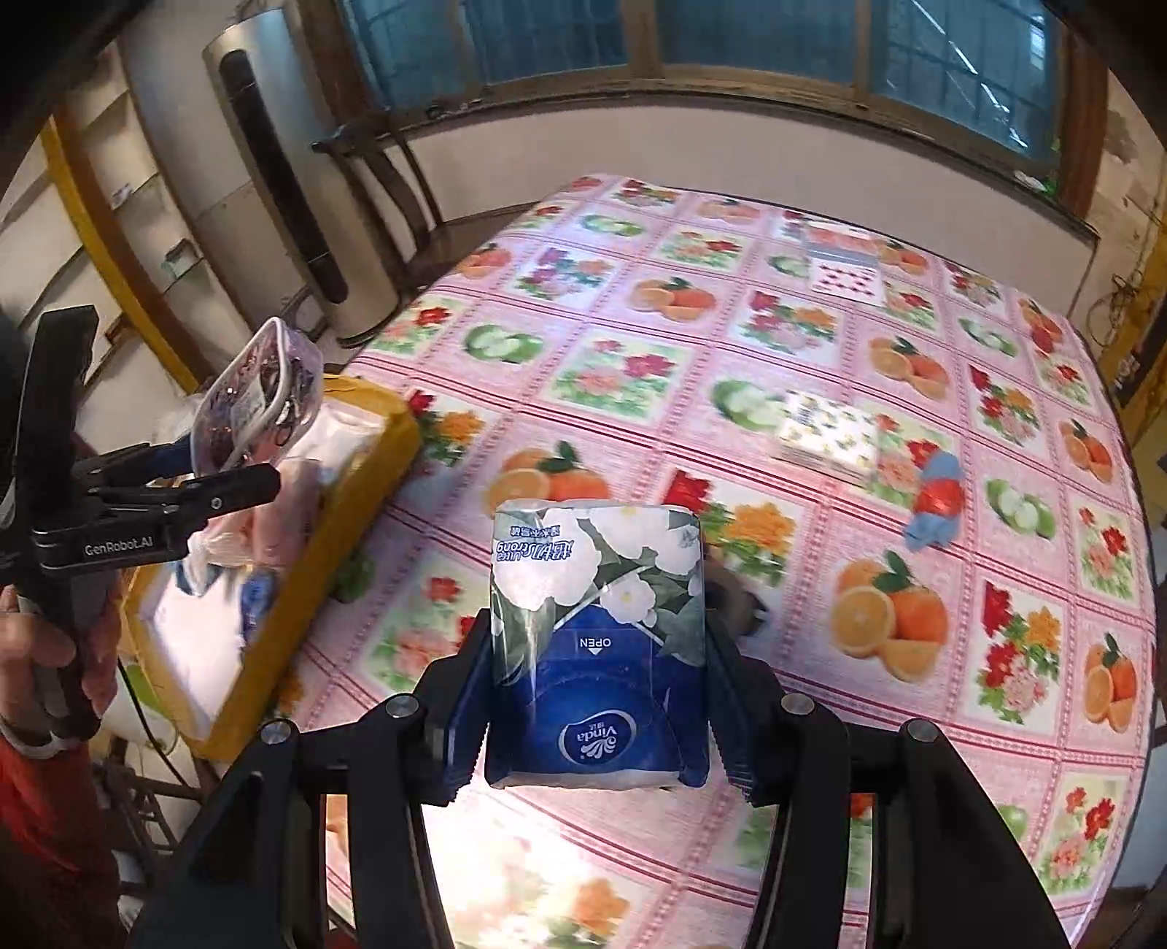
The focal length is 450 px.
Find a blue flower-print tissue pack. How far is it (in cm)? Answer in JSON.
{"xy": [597, 591], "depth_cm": 10.4}
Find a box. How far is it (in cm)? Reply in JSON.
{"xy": [828, 436], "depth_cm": 26.9}
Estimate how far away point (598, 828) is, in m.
0.19
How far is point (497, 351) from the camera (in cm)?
39.4
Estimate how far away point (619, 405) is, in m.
0.34
